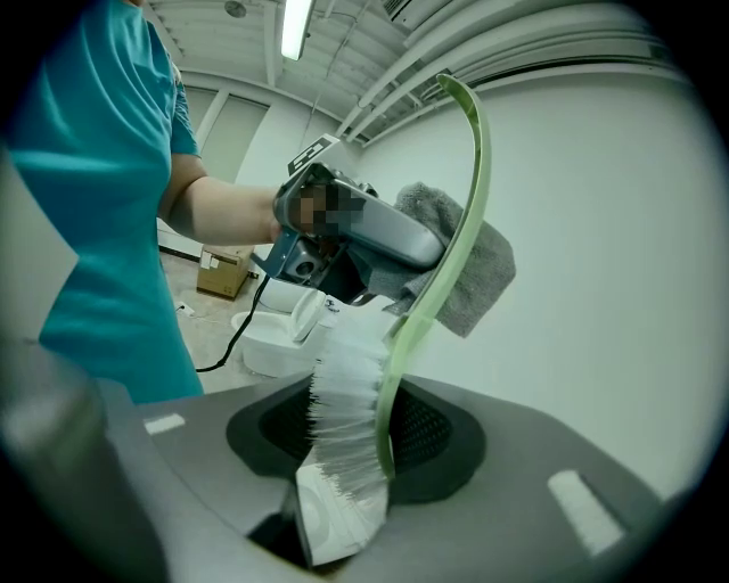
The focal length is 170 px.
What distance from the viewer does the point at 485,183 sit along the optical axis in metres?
0.078

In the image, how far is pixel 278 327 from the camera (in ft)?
4.319

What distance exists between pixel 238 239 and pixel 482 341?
766 millimetres

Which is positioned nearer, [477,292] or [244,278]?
[477,292]

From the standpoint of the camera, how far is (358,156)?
234.7cm

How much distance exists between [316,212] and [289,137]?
2.931 m

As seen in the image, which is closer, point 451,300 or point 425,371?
point 451,300

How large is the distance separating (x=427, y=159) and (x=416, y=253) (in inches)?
52.60

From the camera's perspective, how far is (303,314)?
4.035ft

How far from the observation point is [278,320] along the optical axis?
52.69 inches

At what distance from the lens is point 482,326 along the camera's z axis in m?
0.555

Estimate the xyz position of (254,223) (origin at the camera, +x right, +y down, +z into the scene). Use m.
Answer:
(-0.127, -0.076, 0.186)

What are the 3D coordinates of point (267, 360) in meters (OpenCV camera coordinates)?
(-0.652, 0.541, 1.093)

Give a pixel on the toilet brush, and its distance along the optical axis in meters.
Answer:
(349, 399), 0.080 meters

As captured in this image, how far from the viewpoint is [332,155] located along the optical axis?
13.6cm

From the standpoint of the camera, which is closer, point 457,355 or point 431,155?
point 457,355

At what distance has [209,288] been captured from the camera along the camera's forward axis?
1611 millimetres

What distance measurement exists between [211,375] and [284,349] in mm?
591
